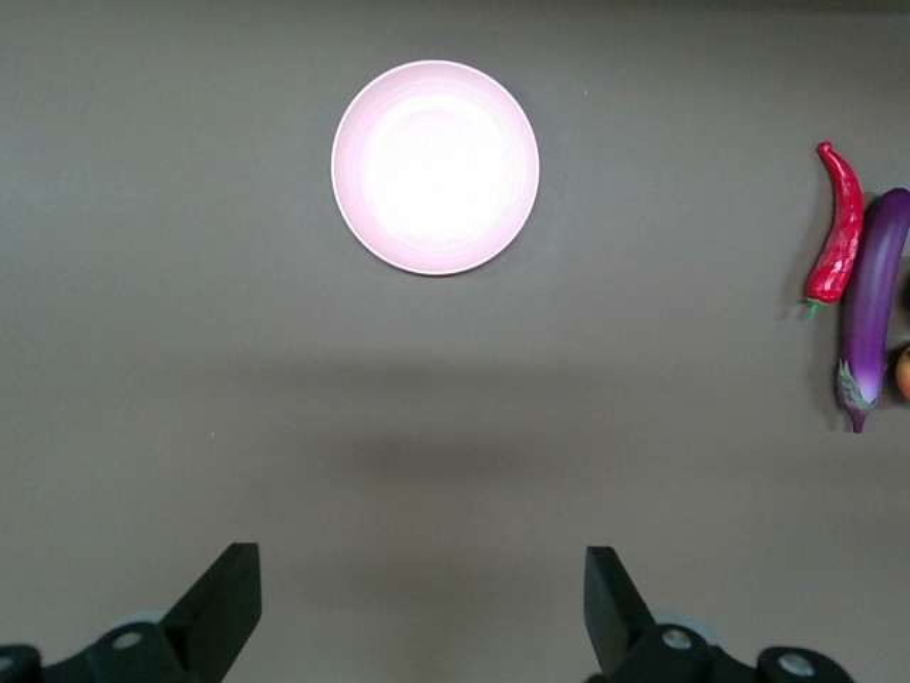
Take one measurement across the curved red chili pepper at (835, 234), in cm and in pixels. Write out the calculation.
Actual size ≈ 14.3 cm
Opposite edges: (831, 302), (841, 159)
Size in the image = √((841 − 831)² + (302 − 159)²) = 143 px
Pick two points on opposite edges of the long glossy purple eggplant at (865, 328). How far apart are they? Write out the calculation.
Actual size ≈ 23.5 cm
Opposite edges: (850, 420), (890, 191)
Size in the image = √((890 − 850)² + (420 − 191)²) = 232 px
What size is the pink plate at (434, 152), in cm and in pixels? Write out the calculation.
Actual size ≈ 19.8 cm
Opposite edges: (435, 61), (435, 273)
Size in the image = 273 − 61 = 212 px
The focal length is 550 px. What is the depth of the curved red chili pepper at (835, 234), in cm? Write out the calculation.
Distance = focal length × actual size / size in the image = 550 × 14.3 / 143 = 55.0 cm
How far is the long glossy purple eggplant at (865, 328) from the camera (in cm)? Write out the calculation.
Distance = focal length × actual size / size in the image = 550 × 23.5 / 232 = 55.7 cm
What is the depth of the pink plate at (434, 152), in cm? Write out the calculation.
Distance = focal length × actual size / size in the image = 550 × 19.8 / 212 = 51.4 cm
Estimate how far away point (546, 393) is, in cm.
58.0
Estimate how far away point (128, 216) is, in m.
0.545
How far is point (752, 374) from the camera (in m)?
0.584
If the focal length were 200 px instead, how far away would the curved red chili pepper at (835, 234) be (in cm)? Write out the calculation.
Distance = focal length × actual size / size in the image = 200 × 14.3 / 143 = 20.0 cm
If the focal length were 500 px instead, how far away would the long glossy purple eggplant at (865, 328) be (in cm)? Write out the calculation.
Distance = focal length × actual size / size in the image = 500 × 23.5 / 232 = 50.6 cm
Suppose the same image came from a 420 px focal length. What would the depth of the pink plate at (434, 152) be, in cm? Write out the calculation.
Distance = focal length × actual size / size in the image = 420 × 19.8 / 212 = 39.2 cm
